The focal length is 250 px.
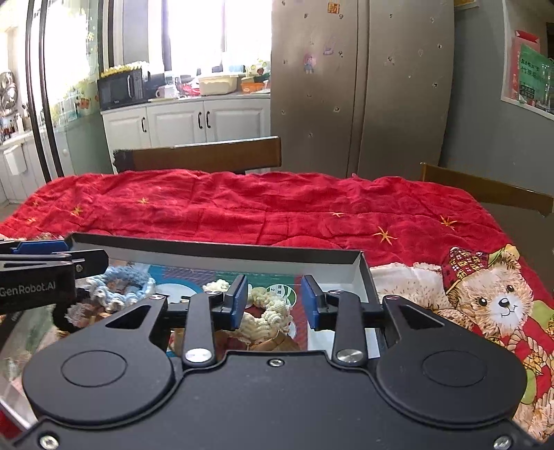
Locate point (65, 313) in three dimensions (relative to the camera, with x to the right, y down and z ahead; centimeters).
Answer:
(-17.7, 8.1, 15.3)

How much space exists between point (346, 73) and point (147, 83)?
1370 mm

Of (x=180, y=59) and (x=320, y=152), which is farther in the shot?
(x=180, y=59)

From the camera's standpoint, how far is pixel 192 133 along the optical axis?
62.33 inches

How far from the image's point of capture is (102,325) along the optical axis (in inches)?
2.41

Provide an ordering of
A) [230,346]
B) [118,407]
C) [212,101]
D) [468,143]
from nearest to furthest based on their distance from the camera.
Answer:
[118,407] → [230,346] → [468,143] → [212,101]

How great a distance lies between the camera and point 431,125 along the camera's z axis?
1.064 meters

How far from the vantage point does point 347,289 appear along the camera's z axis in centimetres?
21.7

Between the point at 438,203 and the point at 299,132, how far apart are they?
92.1 centimetres

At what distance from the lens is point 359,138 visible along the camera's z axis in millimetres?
1155

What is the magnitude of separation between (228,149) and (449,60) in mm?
1179

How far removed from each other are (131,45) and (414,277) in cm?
245.3

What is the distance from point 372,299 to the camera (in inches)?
7.02

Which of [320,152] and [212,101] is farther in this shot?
[212,101]

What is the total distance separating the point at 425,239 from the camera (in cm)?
28.2

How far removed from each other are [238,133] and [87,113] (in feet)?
4.277

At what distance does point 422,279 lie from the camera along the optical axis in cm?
22.4

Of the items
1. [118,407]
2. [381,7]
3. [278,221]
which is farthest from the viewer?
[381,7]

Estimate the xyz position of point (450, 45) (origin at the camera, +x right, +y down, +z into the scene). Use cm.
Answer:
(86.1, -84.9, 82.6)

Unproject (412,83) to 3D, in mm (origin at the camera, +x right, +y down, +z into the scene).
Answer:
(648, -634, 977)

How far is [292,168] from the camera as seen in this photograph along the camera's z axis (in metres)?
1.276

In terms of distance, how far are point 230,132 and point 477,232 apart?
1.504 metres

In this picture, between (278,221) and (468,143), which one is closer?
(278,221)
